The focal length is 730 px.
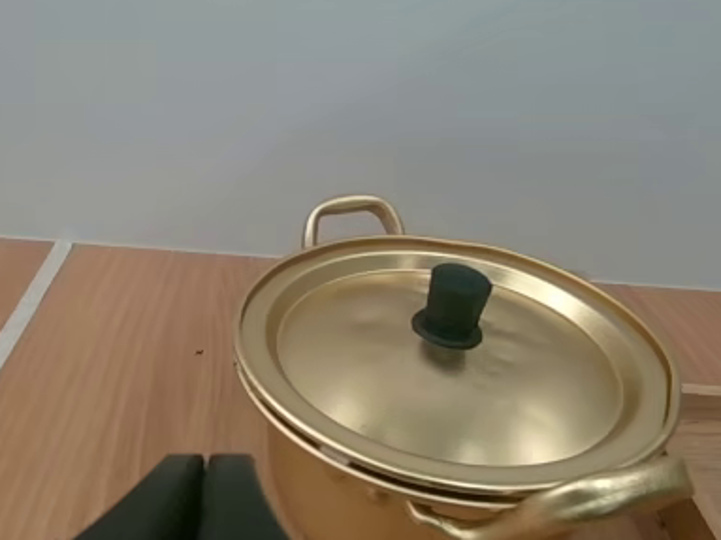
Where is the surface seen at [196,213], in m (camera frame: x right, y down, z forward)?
(-0.109, -0.037, 0.479)

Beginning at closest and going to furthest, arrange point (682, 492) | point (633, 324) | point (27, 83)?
1. point (682, 492)
2. point (633, 324)
3. point (27, 83)

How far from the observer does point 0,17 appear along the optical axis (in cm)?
40.9

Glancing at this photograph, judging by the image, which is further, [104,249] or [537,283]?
[104,249]

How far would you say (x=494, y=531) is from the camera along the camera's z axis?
22.3 cm

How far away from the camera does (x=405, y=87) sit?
17.54 inches

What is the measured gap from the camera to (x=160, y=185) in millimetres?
467

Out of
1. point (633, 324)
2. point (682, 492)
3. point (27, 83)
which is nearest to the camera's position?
point (682, 492)

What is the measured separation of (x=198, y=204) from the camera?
475 mm

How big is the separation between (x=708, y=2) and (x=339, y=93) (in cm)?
21.1

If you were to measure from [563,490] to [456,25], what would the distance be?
0.298 meters

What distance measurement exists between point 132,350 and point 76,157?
0.484 feet

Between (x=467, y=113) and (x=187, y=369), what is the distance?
228mm

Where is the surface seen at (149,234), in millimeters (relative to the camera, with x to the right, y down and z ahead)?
(-142, -24, 484)

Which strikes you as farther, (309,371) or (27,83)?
(27,83)

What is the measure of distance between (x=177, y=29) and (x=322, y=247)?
17.3 centimetres

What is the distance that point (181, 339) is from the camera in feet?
1.313

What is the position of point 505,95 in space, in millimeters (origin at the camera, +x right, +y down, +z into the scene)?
(85, -104, 452)

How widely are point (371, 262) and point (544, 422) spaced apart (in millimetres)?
123

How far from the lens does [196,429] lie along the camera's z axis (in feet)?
1.100

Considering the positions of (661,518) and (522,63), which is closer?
(661,518)

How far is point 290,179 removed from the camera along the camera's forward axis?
0.470 meters

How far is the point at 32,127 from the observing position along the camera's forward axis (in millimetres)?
442
